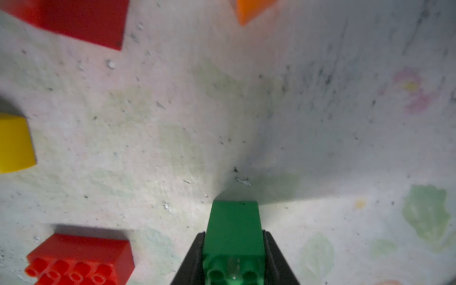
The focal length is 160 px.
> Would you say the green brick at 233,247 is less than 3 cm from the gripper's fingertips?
yes
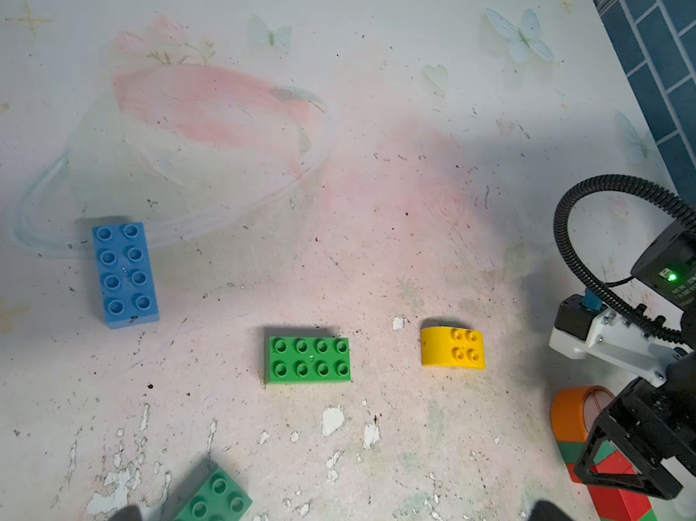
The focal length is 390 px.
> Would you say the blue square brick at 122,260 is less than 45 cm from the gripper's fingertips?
yes
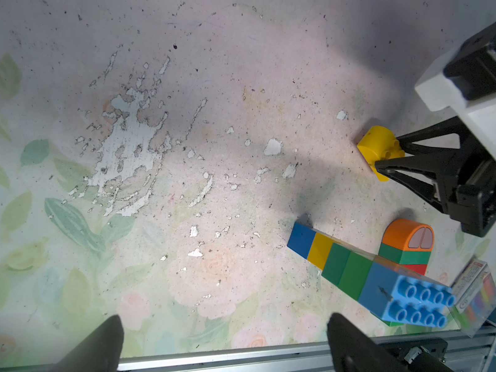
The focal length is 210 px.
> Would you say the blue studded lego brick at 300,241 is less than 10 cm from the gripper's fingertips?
no
